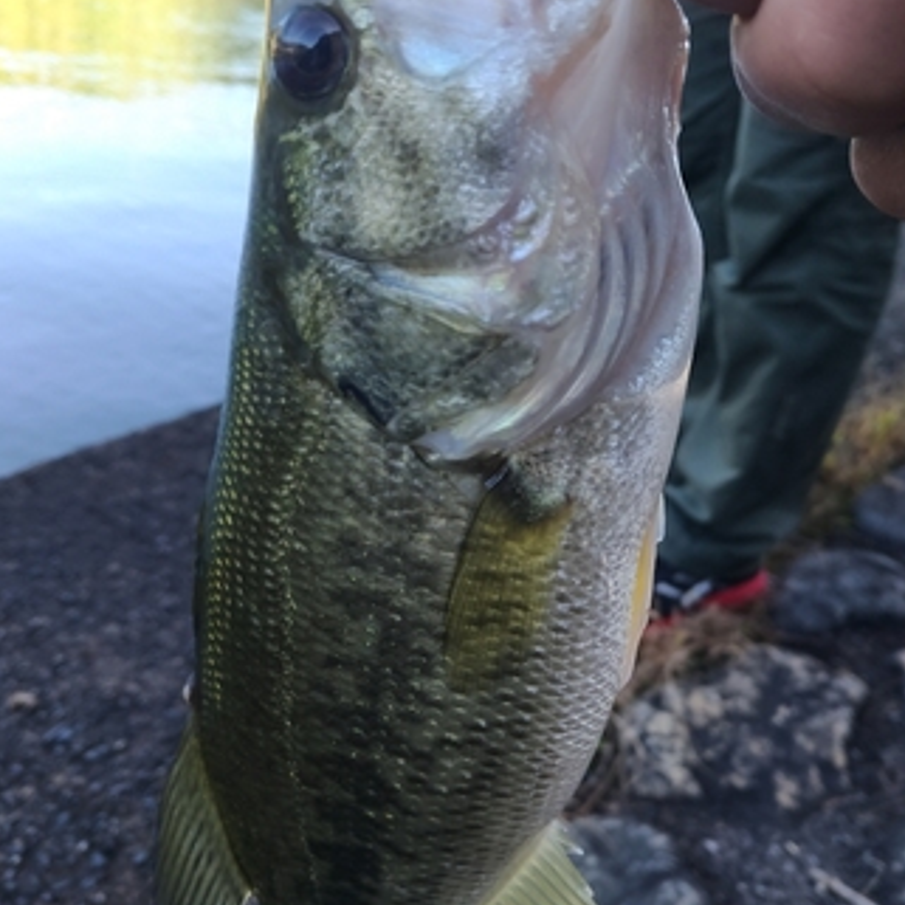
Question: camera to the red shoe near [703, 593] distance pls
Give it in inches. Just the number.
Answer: 70.1

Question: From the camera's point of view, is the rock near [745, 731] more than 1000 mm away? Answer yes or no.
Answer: yes

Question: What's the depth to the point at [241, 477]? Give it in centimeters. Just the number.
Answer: 99.2

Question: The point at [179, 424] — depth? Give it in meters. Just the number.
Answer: 2.237

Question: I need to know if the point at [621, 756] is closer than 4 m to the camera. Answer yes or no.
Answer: yes

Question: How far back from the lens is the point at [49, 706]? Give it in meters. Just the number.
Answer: 1.689

